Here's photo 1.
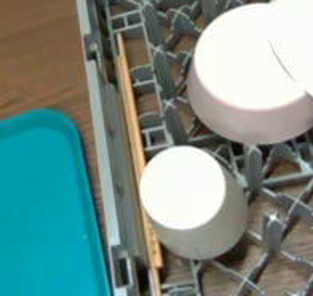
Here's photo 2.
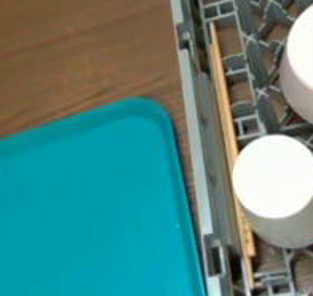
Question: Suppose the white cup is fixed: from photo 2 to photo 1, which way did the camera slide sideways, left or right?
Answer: right

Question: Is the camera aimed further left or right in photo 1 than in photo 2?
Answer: right

